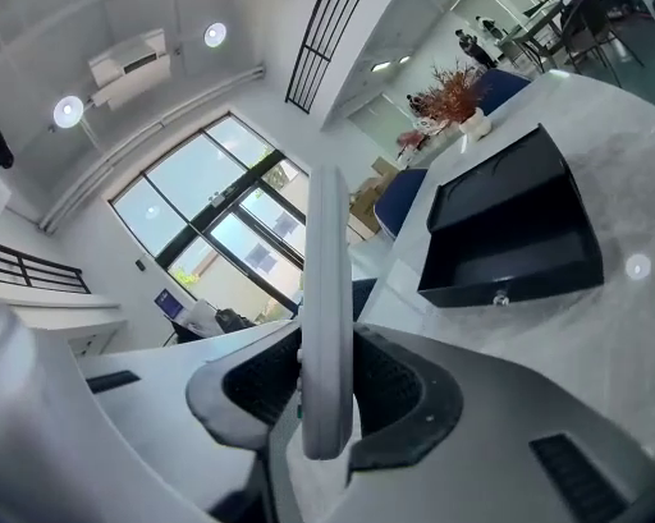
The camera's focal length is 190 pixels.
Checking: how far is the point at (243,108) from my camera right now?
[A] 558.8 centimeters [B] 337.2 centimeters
[B]
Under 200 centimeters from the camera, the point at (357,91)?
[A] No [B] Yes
[A]
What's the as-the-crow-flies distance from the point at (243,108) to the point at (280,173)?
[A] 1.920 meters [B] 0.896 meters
[A]
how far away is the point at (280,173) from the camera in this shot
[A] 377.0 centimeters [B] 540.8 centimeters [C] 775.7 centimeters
[A]
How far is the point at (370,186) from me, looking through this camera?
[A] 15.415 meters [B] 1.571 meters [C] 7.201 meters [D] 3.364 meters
[D]
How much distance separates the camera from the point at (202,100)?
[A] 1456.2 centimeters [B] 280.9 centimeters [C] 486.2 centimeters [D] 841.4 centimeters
[B]
